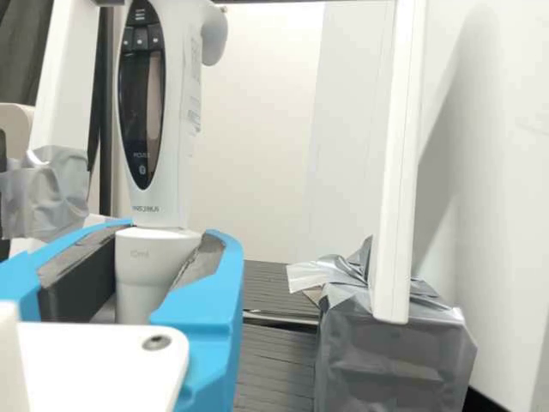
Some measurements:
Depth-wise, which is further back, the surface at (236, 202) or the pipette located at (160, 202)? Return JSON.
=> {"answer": "surface at (236, 202)"}
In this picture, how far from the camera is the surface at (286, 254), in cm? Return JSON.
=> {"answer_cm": 104.0}
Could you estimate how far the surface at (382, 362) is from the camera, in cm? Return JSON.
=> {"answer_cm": 24.6}
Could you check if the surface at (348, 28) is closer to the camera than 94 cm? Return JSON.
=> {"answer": true}
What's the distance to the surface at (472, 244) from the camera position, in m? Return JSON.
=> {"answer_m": 0.287}
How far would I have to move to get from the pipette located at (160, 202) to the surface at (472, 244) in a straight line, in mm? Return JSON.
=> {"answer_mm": 251}
